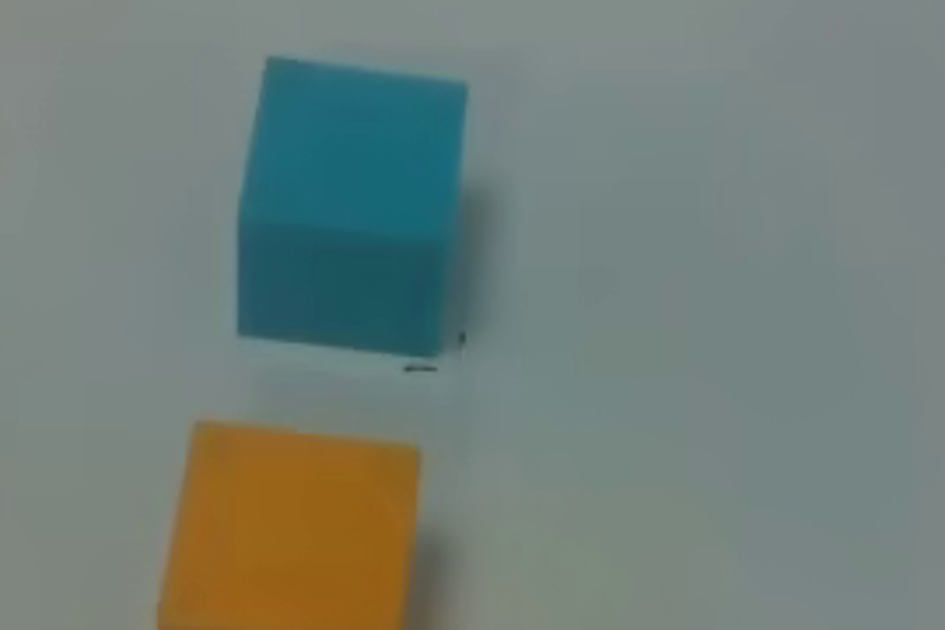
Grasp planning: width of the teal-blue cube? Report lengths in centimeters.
4.0 cm

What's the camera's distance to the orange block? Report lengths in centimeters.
35.6 cm

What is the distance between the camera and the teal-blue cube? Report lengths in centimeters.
40.0 cm

